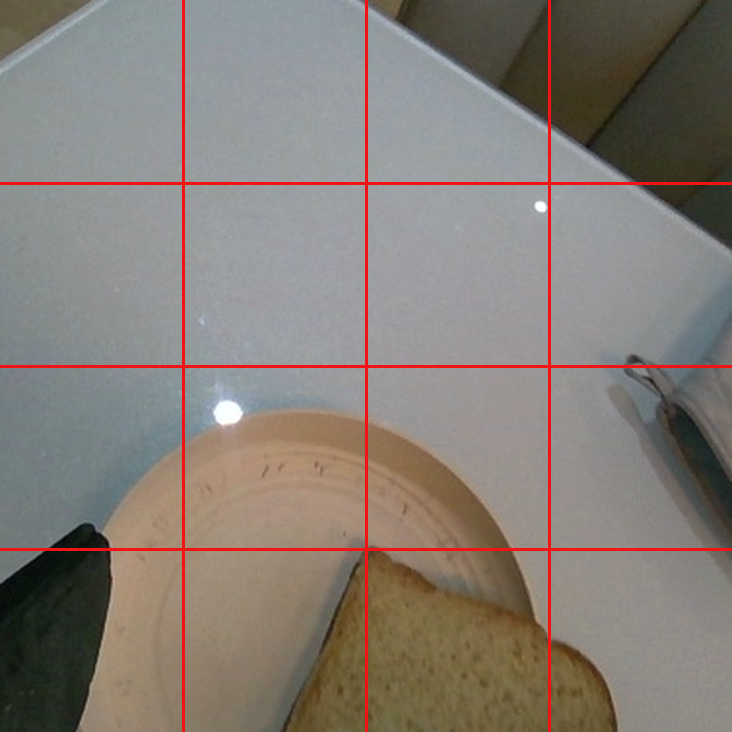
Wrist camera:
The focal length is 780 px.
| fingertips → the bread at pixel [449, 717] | 264 mm |
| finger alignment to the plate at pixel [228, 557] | 68 mm to the left and 184 mm down |
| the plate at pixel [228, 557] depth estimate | 372 mm |
